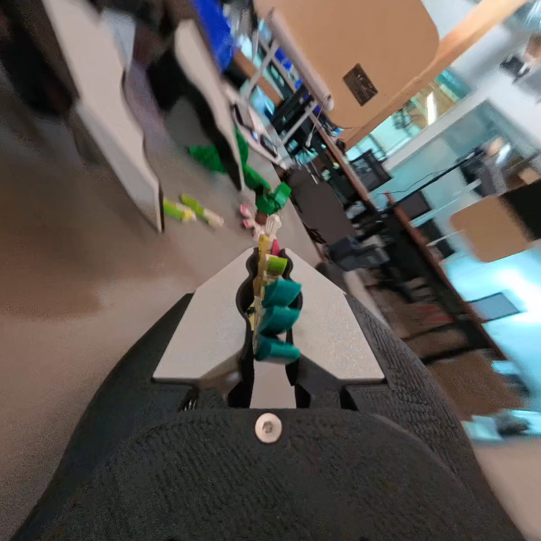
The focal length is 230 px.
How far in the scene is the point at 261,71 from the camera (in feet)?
1.725

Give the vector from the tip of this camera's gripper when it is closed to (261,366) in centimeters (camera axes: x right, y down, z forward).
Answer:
(-0.8, 9.6, 4.2)

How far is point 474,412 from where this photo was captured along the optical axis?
2905mm

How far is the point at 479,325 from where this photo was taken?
1.233m

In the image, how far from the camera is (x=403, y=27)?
1.425ft

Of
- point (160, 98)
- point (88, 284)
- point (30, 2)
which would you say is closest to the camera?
point (30, 2)

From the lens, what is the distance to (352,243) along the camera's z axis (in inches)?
18.40

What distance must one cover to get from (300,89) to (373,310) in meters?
0.689

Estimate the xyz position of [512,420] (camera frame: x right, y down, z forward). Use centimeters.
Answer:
(297.6, 184.5, 278.6)

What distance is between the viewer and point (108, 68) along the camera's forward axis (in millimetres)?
107

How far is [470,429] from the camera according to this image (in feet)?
9.751

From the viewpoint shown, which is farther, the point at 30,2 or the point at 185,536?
the point at 30,2

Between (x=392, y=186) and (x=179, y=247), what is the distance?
4119mm

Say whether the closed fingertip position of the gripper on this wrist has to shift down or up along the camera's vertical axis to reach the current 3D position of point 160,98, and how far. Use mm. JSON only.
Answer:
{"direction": "up", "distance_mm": 113}

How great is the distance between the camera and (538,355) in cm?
259.6

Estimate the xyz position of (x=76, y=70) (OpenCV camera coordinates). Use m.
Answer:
(-0.083, -0.086, 0.097)

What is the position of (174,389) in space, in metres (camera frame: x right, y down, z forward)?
(-0.026, 0.032, 0.062)

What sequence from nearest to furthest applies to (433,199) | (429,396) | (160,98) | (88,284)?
(429,396), (88,284), (160,98), (433,199)

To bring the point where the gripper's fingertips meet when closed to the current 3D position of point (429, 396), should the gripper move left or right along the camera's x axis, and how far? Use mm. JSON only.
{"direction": "right", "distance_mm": 42}

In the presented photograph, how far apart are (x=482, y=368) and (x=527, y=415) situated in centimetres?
60.2

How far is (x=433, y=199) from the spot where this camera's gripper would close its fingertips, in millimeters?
3978

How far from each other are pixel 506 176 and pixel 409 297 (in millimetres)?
2761

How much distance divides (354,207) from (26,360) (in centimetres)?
249.6

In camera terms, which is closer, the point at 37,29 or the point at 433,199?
the point at 37,29

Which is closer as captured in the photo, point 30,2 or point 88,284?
point 30,2

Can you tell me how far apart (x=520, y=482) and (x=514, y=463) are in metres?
0.191

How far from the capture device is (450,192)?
3114 mm
